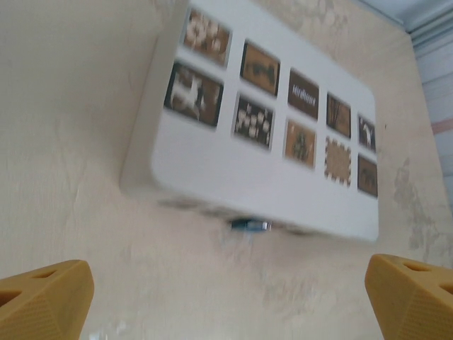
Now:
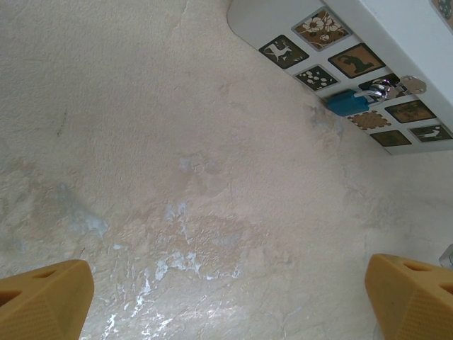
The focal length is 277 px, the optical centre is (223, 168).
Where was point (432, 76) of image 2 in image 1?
[296, 220]
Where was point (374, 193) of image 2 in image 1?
[294, 281]
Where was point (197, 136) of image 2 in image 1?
[105, 306]
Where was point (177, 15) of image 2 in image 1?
[69, 204]
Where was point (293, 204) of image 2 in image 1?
[211, 327]
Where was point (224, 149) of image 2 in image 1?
[134, 307]
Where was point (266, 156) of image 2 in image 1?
[177, 295]
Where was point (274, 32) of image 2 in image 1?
[159, 200]
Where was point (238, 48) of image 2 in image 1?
[135, 208]
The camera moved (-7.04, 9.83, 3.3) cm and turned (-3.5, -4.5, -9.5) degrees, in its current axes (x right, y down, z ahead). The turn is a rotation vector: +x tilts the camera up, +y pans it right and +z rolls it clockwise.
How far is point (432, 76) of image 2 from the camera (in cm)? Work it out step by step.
Match in image 1: (296, 220)
Lens distortion: small
Without the rotation = (296, 220) rotated by (3.5, 4.5, 9.5) degrees = (310, 217)
Parallax in y = 217 - 76 = 141 px
Pixels from centre = 217 - 168 = 49 px
Depth = (focal length · move down - pixels from centre · move ahead) / parallax = (277 · 9.83 - 49 · 3.3) / 141 = (2722.91 - 161.7) / 141 = 2561.21 / 141 = 18.2 cm
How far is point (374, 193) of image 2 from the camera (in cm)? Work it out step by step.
Match in image 1: (294, 281)
Lens distortion: small
Without the rotation = (294, 281) rotated by (3.5, 4.5, 9.5) degrees = (297, 276)
Parallax in y = 276 - 193 = 83 px
Pixels from centre = 276 - 168 = 108 px
Depth = (focal length · move down - pixels from centre · move ahead) / parallax = (277 · 9.83 - 108 · 3.3) / 83 = (2722.91 - 356.4) / 83 = 2366.51 / 83 = 28.5 cm
